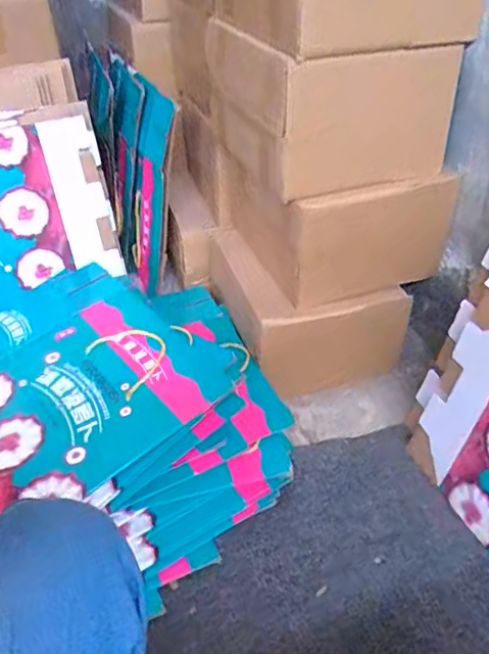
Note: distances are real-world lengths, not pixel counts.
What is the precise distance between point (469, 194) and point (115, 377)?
65.3 centimetres

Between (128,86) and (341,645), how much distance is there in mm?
1149

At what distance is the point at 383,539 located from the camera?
88.7 centimetres

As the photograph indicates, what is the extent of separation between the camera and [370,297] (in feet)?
3.51

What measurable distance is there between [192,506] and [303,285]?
418 mm

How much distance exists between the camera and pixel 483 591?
82.2 cm

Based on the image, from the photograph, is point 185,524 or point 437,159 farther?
point 437,159

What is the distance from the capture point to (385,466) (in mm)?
997

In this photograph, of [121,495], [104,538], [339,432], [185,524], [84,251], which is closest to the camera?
[104,538]

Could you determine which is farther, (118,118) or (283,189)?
(118,118)

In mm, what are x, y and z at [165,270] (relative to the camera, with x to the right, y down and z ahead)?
(-183, -132, 1339)

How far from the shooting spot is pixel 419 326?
112.5 centimetres

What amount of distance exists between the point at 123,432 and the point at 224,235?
59.5 cm

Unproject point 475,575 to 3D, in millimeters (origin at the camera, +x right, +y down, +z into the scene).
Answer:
(333, 359, 840)

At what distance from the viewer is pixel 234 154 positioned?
3.408 feet

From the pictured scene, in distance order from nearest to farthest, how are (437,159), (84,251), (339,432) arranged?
(437,159) < (339,432) < (84,251)

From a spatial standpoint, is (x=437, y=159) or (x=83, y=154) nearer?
(x=437, y=159)

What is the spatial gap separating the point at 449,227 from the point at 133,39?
80.9cm

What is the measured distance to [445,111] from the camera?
918 millimetres

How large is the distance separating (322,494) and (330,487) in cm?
2.1

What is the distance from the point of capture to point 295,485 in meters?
0.94

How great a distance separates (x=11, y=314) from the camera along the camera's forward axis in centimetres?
103.0

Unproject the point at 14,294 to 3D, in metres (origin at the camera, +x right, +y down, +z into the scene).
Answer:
(-0.453, -0.063, 1.131)
